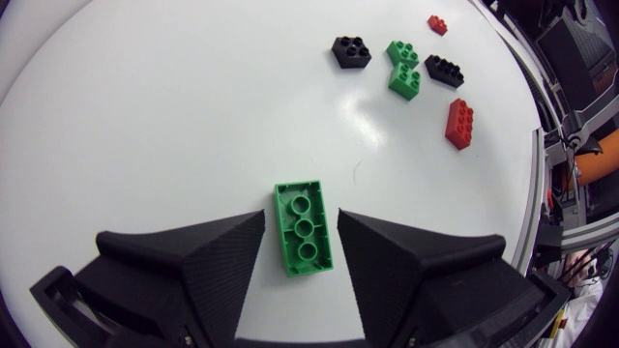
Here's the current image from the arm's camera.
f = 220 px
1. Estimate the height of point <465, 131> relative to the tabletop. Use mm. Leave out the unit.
20
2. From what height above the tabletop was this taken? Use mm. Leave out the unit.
168
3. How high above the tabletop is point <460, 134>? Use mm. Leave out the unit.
19
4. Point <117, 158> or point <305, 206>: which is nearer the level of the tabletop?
point <117, 158>
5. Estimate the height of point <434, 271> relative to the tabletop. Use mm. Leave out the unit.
132
